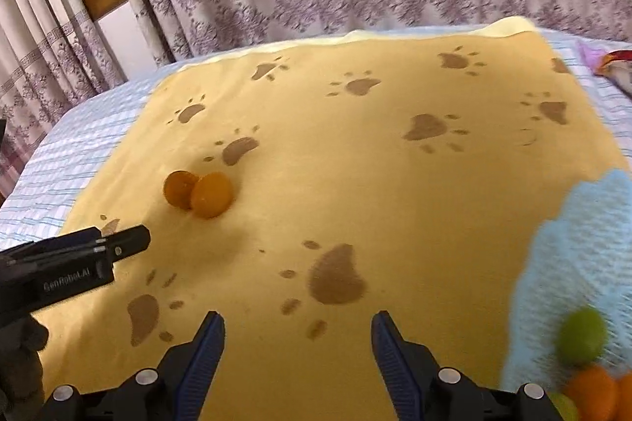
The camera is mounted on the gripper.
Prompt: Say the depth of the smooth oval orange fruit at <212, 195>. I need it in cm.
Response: 24.5 centimetres.

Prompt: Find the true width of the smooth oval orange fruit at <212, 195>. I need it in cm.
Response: Around 3.7 centimetres across.

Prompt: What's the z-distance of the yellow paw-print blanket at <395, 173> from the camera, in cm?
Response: That's 22.5 centimetres.

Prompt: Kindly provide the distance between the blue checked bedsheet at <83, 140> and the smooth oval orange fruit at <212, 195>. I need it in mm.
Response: Just about 479 millimetres.

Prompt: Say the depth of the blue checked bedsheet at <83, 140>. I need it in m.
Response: I'd estimate 0.492 metres.

